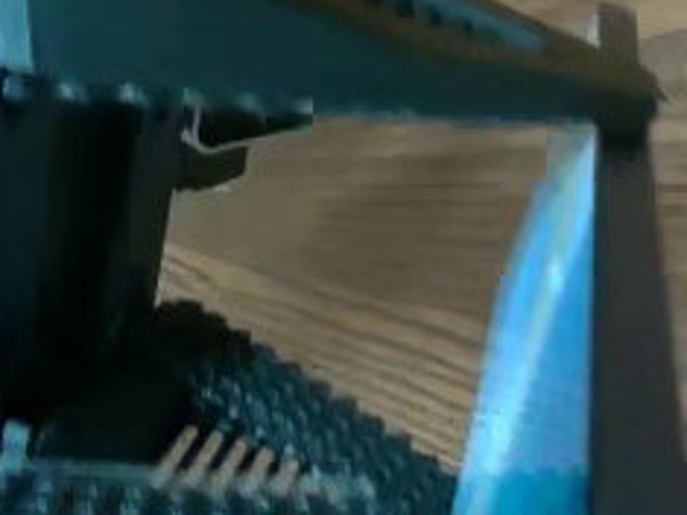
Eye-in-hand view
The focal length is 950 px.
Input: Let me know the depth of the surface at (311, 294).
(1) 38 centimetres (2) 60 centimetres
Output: 1
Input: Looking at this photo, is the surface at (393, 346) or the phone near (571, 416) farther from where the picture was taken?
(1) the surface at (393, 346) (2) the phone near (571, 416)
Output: 1
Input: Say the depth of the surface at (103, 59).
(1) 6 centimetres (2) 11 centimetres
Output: 2
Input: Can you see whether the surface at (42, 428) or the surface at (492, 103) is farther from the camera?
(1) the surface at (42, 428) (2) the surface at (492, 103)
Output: 1
